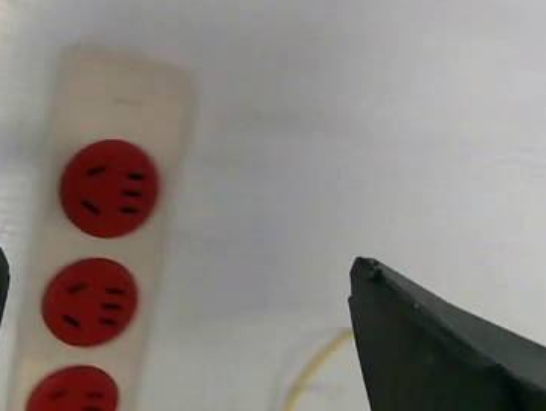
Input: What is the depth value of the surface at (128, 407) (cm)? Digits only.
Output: 27.3
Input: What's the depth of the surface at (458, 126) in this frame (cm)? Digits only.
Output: 28.9
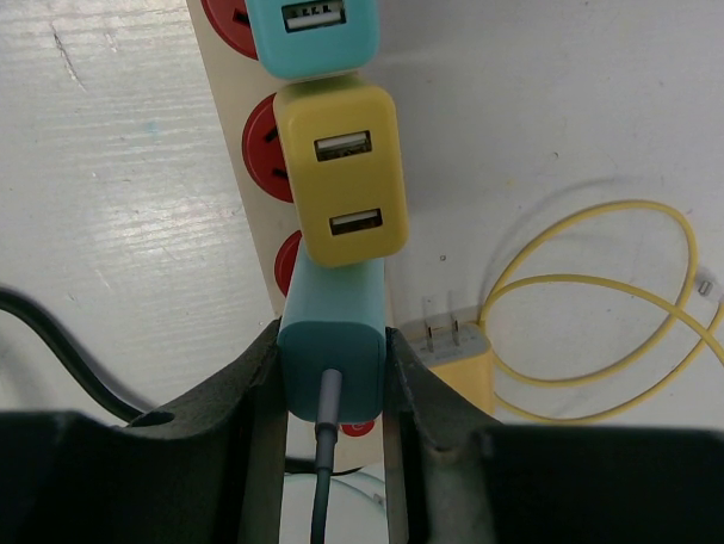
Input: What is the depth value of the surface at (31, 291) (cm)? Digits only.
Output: 18.7
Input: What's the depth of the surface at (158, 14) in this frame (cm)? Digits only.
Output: 15.1
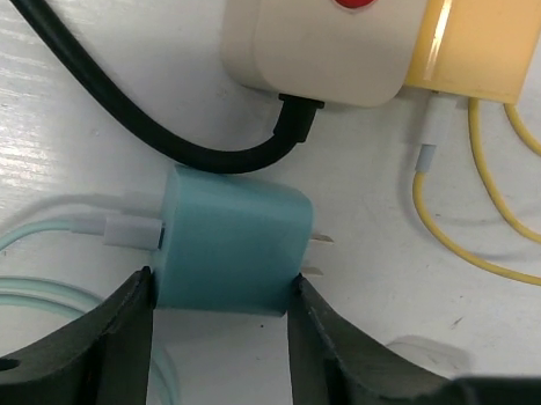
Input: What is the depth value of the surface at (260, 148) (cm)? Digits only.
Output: 13.9
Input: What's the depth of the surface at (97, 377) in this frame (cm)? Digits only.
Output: 7.9
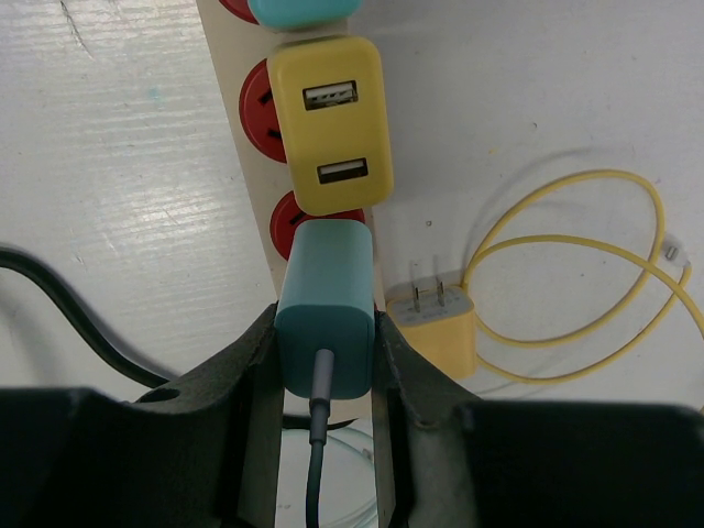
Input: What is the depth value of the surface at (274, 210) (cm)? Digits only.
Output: 16.0
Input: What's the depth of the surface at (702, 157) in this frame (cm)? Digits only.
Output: 21.4
